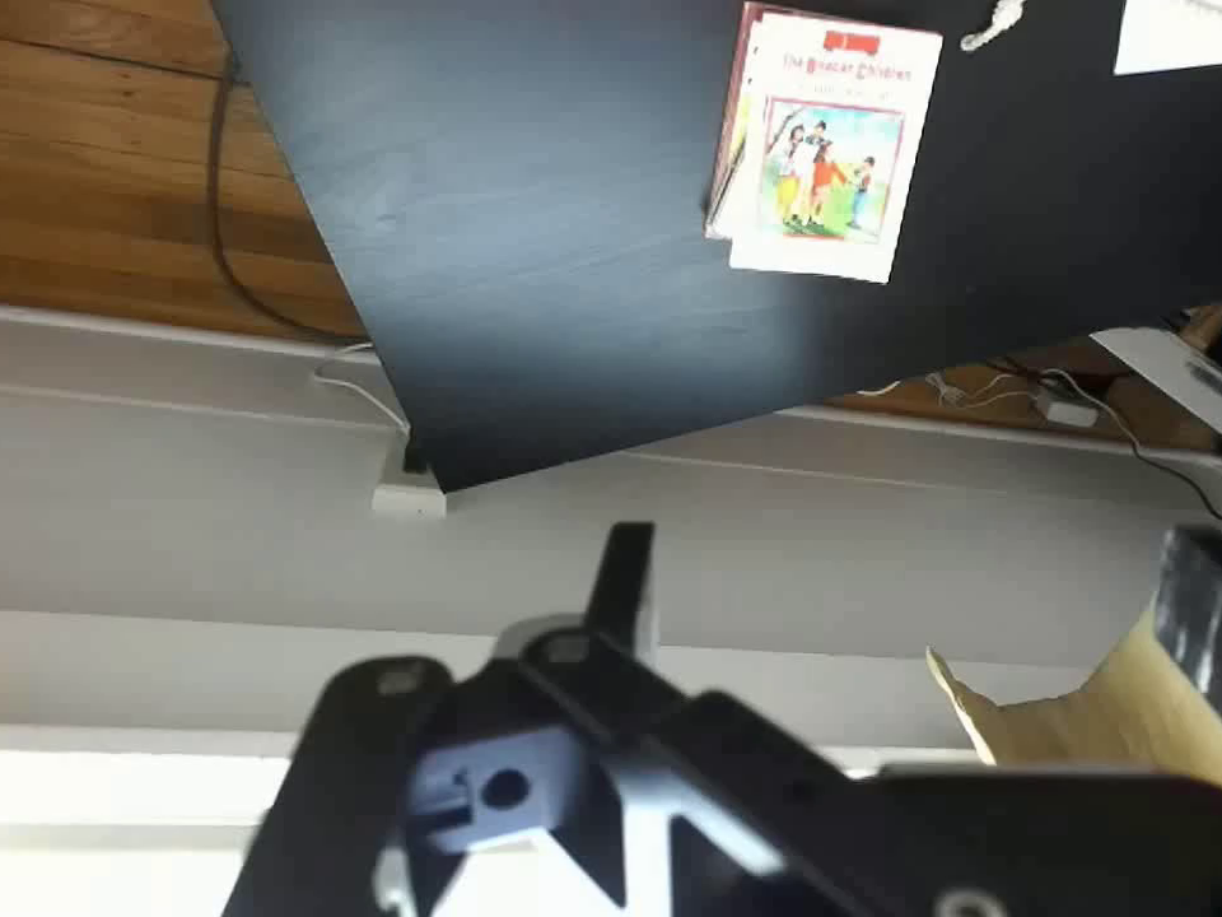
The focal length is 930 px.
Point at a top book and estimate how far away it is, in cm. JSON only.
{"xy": [831, 74], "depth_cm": 70.2}
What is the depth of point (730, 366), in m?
0.873
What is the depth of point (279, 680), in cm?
83.0
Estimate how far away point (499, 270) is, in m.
0.790
